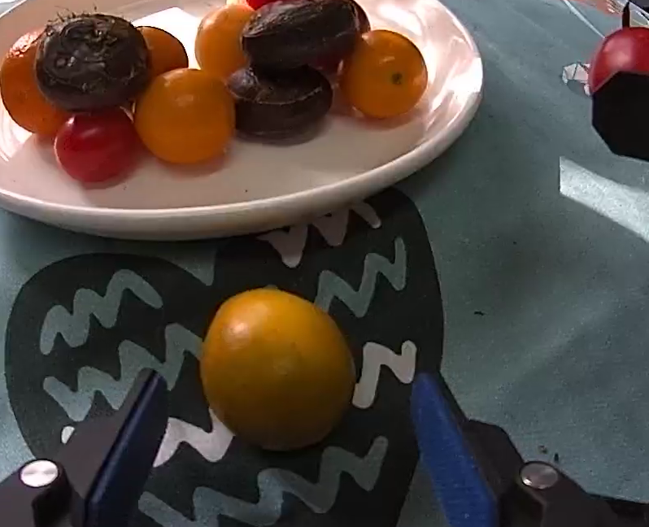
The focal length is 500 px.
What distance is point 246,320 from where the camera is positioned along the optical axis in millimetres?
116

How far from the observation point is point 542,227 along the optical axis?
0.596 feet

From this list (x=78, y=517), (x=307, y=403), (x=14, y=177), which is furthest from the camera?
(x=14, y=177)

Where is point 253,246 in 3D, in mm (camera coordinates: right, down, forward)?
(-22, -5, 155)

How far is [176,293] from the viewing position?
146 millimetres

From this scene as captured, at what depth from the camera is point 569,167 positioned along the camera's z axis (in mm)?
205

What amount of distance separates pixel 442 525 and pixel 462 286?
0.080 meters

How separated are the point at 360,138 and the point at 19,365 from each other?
15.2 cm

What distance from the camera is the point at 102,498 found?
69 mm

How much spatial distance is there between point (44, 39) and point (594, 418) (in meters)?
0.223

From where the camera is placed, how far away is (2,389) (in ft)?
0.416

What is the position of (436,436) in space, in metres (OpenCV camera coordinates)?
(0.024, 0.036, 0.099)

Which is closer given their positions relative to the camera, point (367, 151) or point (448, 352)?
point (448, 352)

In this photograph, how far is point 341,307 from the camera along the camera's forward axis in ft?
0.510

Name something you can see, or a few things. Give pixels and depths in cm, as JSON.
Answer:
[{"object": "white plate", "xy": [417, 2], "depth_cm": 24.6}, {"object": "red tomato", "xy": [640, 54], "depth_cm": 8.8}, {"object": "yellow-orange tomato", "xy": [276, 368], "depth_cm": 11.2}]

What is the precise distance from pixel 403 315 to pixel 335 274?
2.6cm

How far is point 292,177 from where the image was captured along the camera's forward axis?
0.595ft

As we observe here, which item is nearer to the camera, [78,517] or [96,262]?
[78,517]
